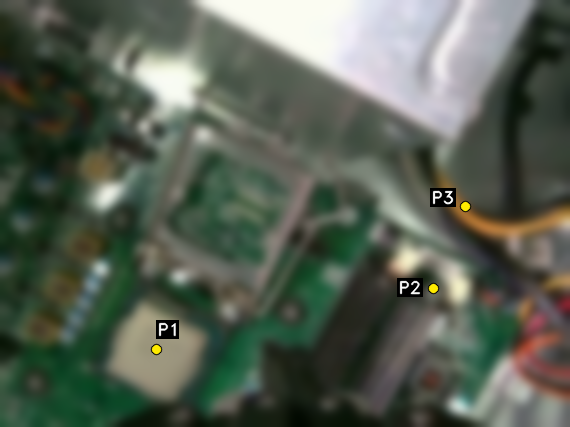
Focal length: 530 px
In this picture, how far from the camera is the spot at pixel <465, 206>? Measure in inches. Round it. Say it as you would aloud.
seven inches
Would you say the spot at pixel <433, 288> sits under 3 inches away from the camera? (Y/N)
N
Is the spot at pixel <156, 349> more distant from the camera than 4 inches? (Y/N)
Y
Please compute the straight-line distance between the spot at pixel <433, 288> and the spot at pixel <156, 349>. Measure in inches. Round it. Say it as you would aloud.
four inches
